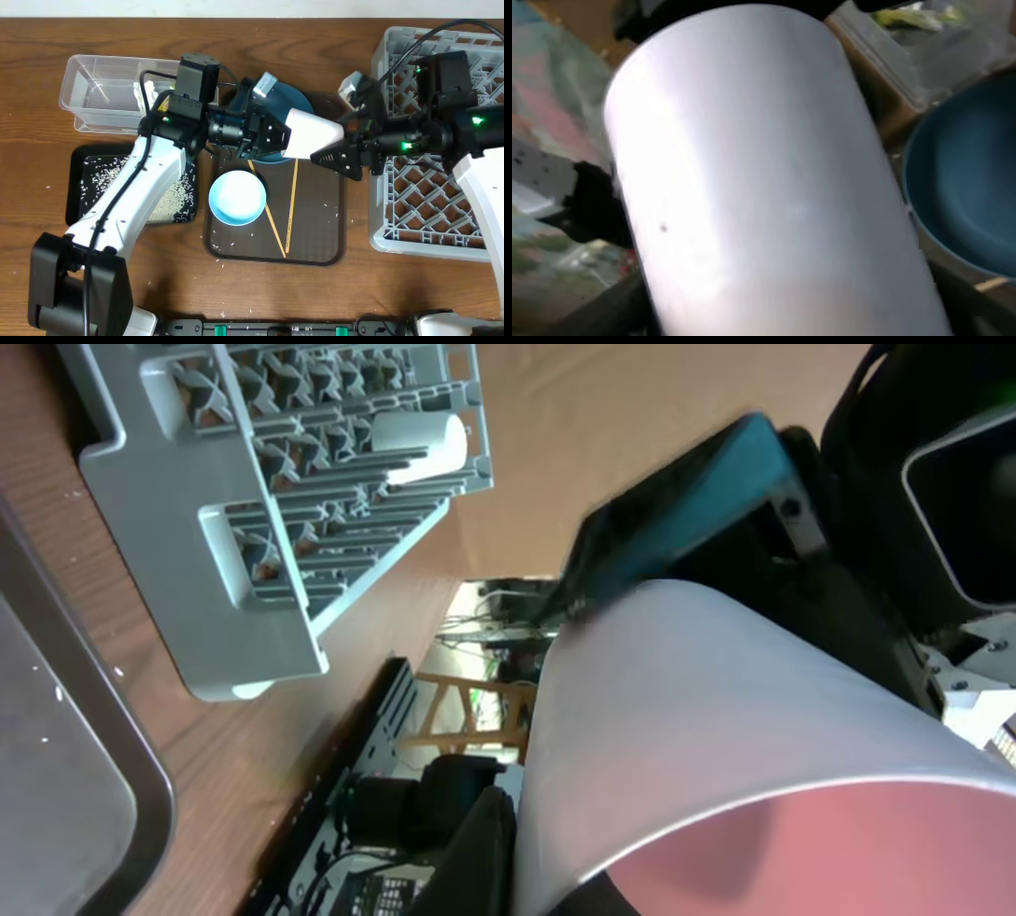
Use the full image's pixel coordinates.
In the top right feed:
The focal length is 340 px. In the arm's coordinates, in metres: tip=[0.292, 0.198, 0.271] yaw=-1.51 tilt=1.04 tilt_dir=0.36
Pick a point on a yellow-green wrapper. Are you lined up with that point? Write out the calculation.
Yellow-green wrapper: at (909, 19)
Where the gripper would land if it went straight down: (781, 292)
Error right in the picture ≈ 0.065 m
Error up in the picture ≈ 0.358 m
Picture right, in the arm's axes = (cos(yaw), sin(yaw)) = (cos(-1.51), sin(-1.51)) = (0.061, -0.998)
Picture up, in the arm's axes = (-sin(yaw), cos(yaw)) = (0.998, 0.061)
Move = error right × picture right + error up × picture up = 0.065 × (0.061, -0.998) + 0.358 × (0.998, 0.061) = (0.361, -0.043) m
Target = tip + move = (0.292, 0.198) + (0.361, -0.043) = (0.653, 0.155) m
Length of the move = √(0.361² + (-0.043)²) = 0.364 m
Lined up (within 0.02 m)? 0.364 ≥ 0.02, so no
